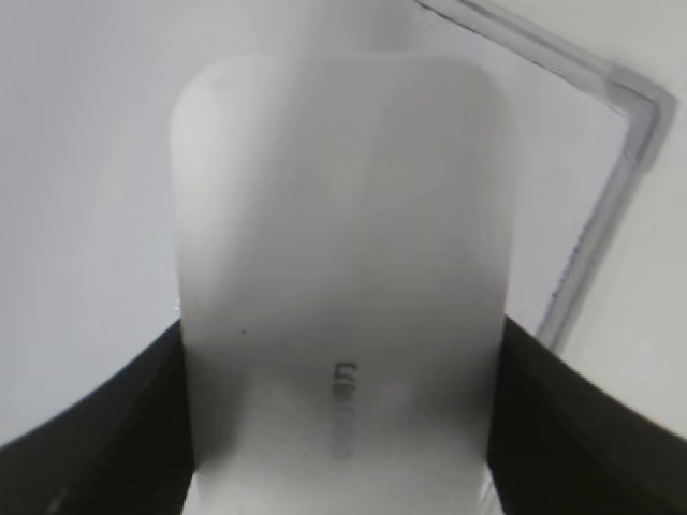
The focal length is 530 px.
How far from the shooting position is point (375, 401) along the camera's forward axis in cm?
10.6

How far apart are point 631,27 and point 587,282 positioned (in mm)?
152

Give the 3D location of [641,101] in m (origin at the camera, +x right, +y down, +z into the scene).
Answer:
(0.173, -0.080, 0.311)

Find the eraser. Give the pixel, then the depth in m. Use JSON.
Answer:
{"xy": [340, 311], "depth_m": 0.101}

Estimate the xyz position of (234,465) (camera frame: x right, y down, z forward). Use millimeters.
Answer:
(-23, 47, 109)

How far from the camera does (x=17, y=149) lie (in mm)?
269

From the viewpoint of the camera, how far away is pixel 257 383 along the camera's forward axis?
0.10m

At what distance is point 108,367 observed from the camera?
0.28 meters

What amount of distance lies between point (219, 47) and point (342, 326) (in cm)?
22.2

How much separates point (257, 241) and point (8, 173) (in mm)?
233

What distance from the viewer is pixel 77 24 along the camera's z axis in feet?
0.88

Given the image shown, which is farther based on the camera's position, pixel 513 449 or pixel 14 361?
pixel 14 361

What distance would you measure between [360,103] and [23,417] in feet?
0.90

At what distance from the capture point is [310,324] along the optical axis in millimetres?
102

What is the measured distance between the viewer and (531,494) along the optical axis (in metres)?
0.09

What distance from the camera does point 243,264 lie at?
9.9 centimetres

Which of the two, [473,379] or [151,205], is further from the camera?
[151,205]

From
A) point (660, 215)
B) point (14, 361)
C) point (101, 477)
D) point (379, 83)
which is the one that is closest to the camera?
point (101, 477)
